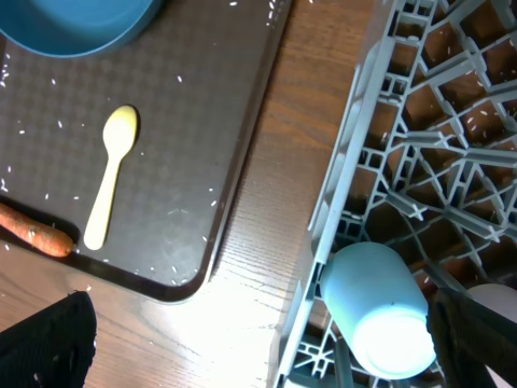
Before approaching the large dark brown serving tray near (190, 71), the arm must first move 7 centimeters to the left and 4 centimeters up.
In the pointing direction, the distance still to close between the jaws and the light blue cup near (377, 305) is 10 centimeters.
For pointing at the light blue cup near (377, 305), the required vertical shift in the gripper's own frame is down.
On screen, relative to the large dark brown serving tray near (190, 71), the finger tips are lower.
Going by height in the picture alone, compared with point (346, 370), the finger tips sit higher.
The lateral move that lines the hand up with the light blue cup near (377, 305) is 8 centimeters to the right.
